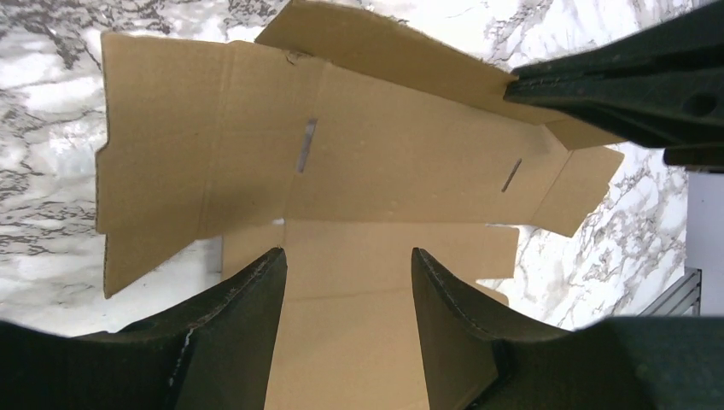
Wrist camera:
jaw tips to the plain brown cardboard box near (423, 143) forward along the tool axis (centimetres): 9.8
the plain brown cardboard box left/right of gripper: right
